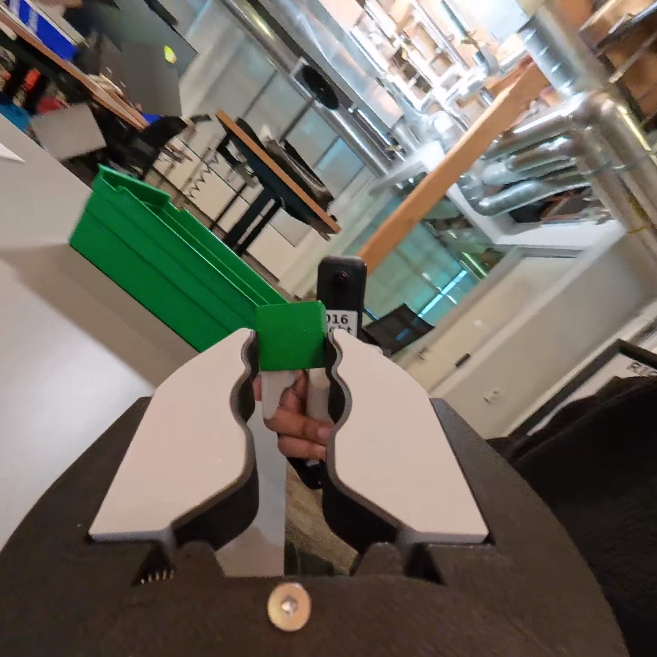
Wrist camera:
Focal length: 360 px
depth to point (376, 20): 13.3ft
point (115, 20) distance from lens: 15.6ft
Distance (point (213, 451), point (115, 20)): 21.8ft
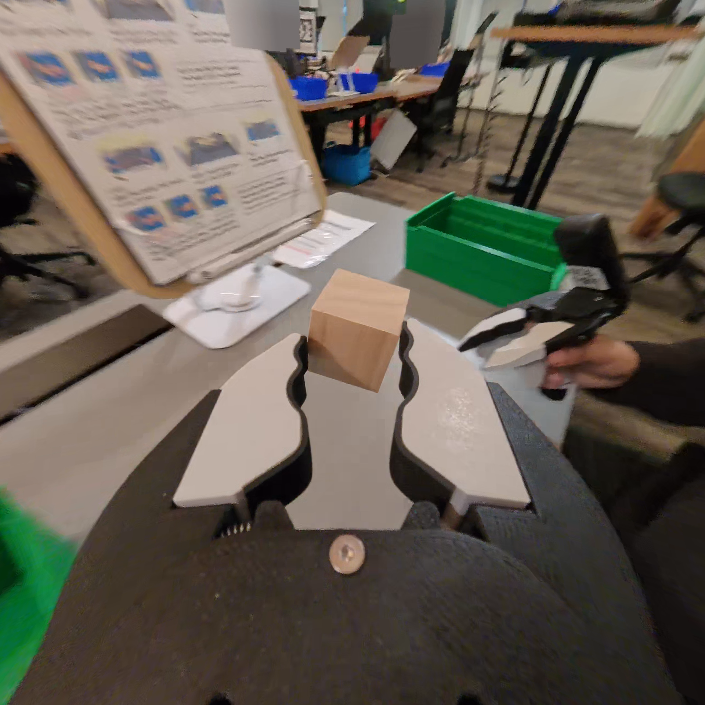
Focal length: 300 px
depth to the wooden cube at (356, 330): 0.4ft
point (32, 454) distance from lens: 1.1ft
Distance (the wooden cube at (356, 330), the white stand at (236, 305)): 1.5ft
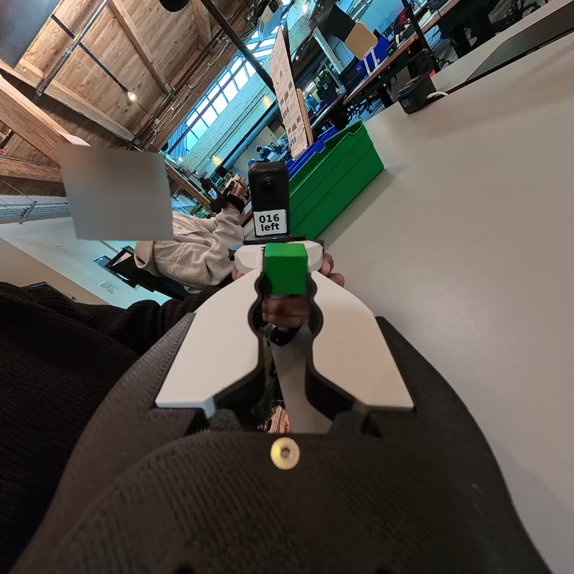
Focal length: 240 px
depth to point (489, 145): 0.9ft
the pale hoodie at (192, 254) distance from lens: 3.4ft
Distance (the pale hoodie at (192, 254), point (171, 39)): 18.0ft
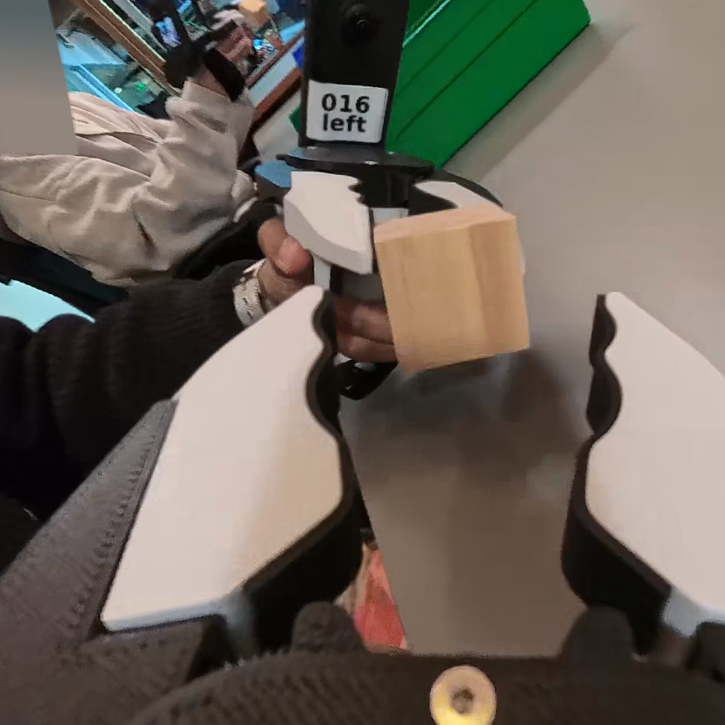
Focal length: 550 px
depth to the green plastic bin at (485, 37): 1.4ft
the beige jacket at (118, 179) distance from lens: 3.2ft
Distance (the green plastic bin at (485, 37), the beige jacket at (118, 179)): 2.4ft
